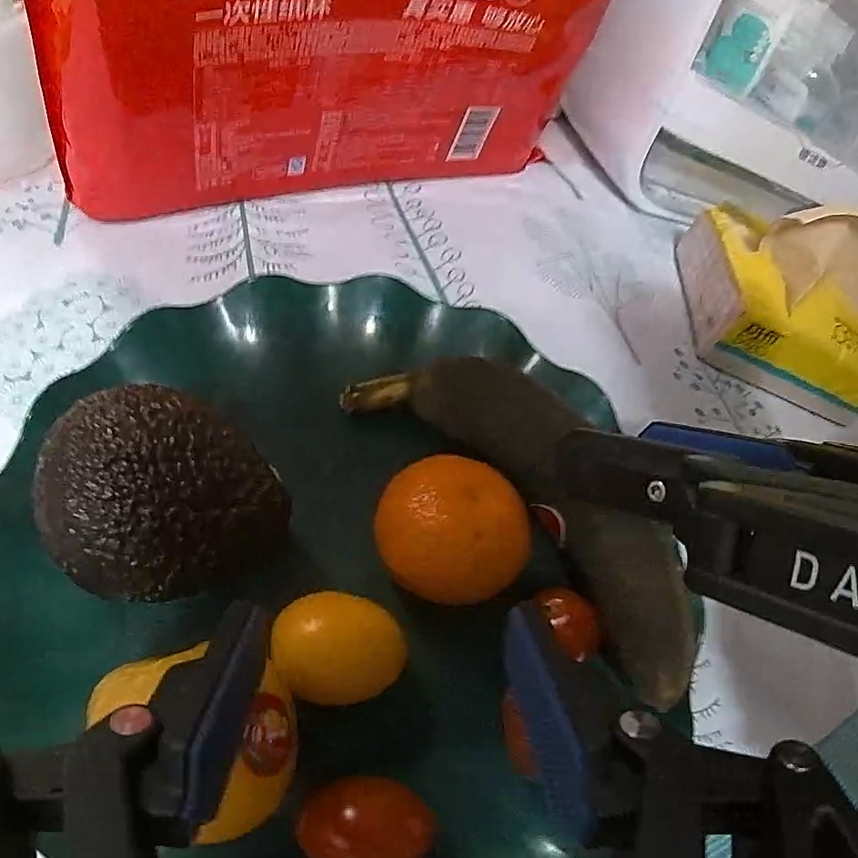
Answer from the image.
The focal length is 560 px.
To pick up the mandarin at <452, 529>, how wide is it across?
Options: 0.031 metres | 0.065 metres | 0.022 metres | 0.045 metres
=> 0.045 metres
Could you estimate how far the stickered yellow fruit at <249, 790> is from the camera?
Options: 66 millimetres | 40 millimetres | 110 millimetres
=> 110 millimetres
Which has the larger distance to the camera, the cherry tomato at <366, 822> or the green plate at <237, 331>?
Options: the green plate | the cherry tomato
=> the green plate
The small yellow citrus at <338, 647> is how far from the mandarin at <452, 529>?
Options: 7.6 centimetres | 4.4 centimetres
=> 4.4 centimetres
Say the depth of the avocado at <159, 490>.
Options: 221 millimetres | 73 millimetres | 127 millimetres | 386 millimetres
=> 127 millimetres
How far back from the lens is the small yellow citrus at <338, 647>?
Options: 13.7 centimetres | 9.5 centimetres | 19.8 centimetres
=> 13.7 centimetres
